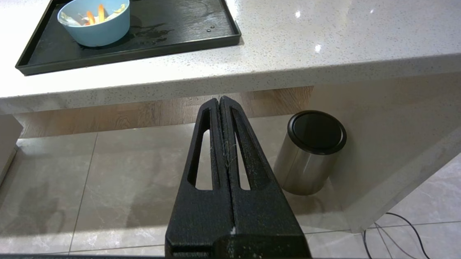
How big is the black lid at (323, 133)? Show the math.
True size ≈ 20.3 cm
Opposite edges: (288, 124), (345, 140)
Size in pixels = √((345 − 288)² + (140 − 124)²) = 59 px
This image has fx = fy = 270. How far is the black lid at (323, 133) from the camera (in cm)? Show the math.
Depth = focal length × true size ÷ size in pixels = 270 × 20.3 ÷ 59 = 92.9 cm
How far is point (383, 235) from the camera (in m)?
1.008
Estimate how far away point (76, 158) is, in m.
1.353
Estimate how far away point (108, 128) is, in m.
1.478
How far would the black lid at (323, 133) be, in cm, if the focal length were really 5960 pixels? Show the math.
Depth = focal length × true size ÷ size in pixels = 5960 × 20.3 ÷ 59 = 2050.6 cm
